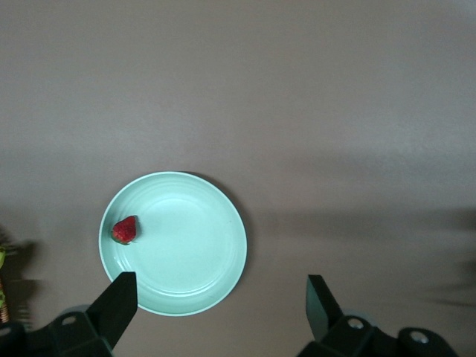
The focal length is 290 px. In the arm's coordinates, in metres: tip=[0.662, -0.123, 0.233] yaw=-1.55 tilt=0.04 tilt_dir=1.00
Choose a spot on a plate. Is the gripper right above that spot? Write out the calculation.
Plate: at (201, 282)
Spot straight below the gripper: (237, 218)
Gap right in the image ≈ -0.055 m
Gap up in the image ≈ -0.094 m
Image right, in the arm's axes = (cos(yaw), sin(yaw)) = (cos(-1.55), sin(-1.55)) = (0.021, -1.000)
Image up, in the arm's axes = (-sin(yaw), cos(yaw)) = (1.000, 0.021)
Move = gap right × image right + gap up × image up = -0.055 × (0.021, -1.000) + (-0.094) × (1.000, 0.021) = (-0.095, 0.053) m
Goal = tip + move = (0.662, -0.123) + (-0.095, 0.053) = (0.567, -0.070) m
Distance to move = √((-0.095)² + 0.053²) = 0.109 m
Lined up (within 0.02 m)? 0.109 ≥ 0.02, so no
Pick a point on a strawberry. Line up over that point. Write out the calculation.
Strawberry: at (125, 230)
Spot straight below the gripper: (237, 218)
Gap right in the image ≈ -0.149 m
Gap up in the image ≈ -0.012 m
Image right, in the arm's axes = (cos(yaw), sin(yaw)) = (cos(-1.55), sin(-1.55)) = (0.021, -1.000)
Image up, in the arm's axes = (-sin(yaw), cos(yaw)) = (1.000, 0.021)
Move = gap right × image right + gap up × image up = -0.149 × (0.021, -1.000) + (-0.012) × (1.000, 0.021) = (-0.015, 0.149) m
Goal = tip + move = (0.662, -0.123) + (-0.015, 0.149) = (0.647, 0.026) m
Distance to move = √((-0.015)² + 0.149²) = 0.150 m
Lined up already (within 0.02 m)? 0.150 ≥ 0.02, so no
